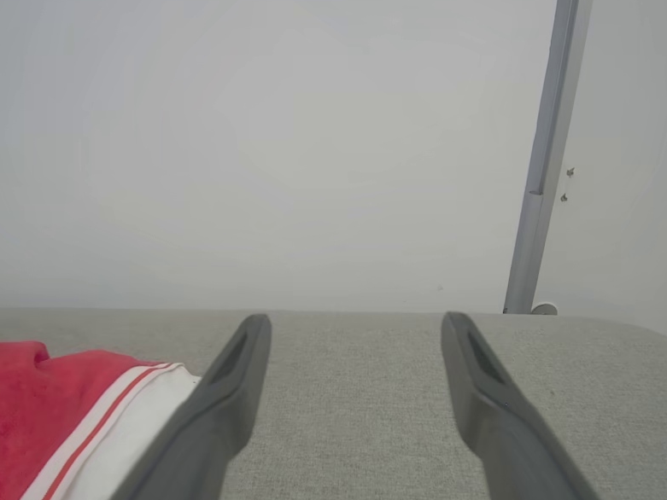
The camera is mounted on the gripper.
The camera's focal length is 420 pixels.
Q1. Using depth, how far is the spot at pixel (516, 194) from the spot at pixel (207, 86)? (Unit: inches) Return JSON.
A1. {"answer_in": 16.8}

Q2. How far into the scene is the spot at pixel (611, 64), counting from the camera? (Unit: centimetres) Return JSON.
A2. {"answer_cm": 55.7}

